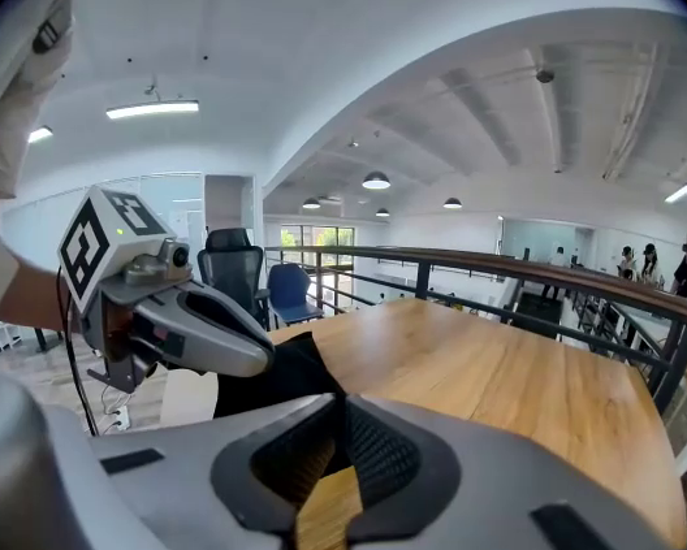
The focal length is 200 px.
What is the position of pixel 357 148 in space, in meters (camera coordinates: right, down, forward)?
(0.319, -3.036, 4.342)

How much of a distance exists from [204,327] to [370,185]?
3.69 metres

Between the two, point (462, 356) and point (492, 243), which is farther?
point (492, 243)

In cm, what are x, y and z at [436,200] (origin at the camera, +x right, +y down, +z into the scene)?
(307.6, -251.9, 605.9)

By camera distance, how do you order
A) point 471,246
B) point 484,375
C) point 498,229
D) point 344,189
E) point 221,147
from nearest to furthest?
point 484,375
point 221,147
point 498,229
point 471,246
point 344,189

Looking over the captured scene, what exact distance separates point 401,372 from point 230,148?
405.8 cm

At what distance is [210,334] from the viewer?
4.58 inches

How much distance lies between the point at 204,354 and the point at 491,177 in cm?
685.7

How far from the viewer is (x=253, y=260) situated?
1409 millimetres

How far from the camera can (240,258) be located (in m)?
1.39

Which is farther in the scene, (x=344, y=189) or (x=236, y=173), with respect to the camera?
(x=344, y=189)

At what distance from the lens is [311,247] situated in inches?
83.20

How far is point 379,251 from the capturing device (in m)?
1.31

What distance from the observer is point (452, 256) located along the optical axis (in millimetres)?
891

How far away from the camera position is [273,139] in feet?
9.36

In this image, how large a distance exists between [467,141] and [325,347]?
5.19m

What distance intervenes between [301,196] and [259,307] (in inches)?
208.19

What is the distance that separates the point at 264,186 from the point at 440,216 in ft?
17.88

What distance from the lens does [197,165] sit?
8.656ft

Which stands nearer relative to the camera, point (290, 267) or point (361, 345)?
point (361, 345)

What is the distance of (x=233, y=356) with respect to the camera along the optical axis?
120mm

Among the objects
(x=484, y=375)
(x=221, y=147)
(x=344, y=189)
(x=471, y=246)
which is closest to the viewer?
(x=484, y=375)

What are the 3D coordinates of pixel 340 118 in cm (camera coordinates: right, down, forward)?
(-3.0, -136.0, 149.1)
